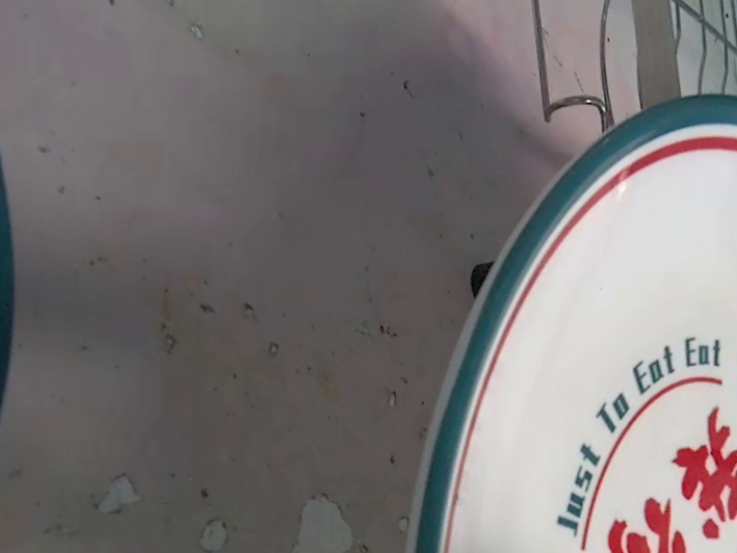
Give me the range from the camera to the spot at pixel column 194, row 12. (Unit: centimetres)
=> 19.5cm
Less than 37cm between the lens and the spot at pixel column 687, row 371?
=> yes
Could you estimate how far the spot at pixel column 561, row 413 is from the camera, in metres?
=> 0.129m
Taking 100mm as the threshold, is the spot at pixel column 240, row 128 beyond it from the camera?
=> yes
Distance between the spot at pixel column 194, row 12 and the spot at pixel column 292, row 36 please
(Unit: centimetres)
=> 2.9cm
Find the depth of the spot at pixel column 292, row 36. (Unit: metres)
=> 0.216m
